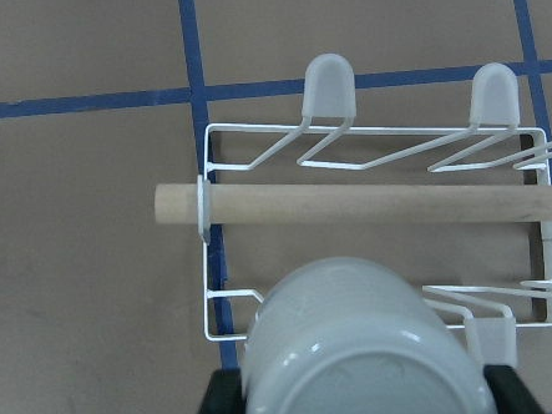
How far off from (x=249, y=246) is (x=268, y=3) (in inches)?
6.40

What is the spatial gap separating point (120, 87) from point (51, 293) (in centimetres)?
13.2

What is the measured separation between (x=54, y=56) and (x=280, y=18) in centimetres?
14.6

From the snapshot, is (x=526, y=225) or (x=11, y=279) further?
(x=526, y=225)

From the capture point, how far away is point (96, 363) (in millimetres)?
355

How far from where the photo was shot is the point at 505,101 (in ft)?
0.740

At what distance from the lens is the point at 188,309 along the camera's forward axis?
1.186ft

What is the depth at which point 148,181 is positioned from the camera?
0.368 meters

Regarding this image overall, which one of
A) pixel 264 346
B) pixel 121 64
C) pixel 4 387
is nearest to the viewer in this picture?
pixel 264 346

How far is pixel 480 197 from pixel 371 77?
199mm

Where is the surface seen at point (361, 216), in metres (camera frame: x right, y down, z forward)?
(0.030, 0.003, 0.204)

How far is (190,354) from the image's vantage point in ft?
1.178

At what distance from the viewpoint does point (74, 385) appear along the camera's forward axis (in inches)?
13.87

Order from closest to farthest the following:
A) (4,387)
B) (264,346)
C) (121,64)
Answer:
1. (264,346)
2. (4,387)
3. (121,64)

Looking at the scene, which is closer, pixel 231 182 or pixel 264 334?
pixel 264 334

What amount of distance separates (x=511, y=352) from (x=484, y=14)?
26.9cm

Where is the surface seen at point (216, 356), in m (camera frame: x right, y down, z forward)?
(-0.036, 0.091, 0.360)

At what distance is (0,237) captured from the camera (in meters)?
0.358

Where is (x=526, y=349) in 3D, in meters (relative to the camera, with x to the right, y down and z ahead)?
(0.165, 0.094, 0.375)

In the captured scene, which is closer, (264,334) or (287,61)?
(264,334)

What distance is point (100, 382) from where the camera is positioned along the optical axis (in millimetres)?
354

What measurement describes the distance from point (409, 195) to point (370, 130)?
180 millimetres

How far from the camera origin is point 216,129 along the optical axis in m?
0.371
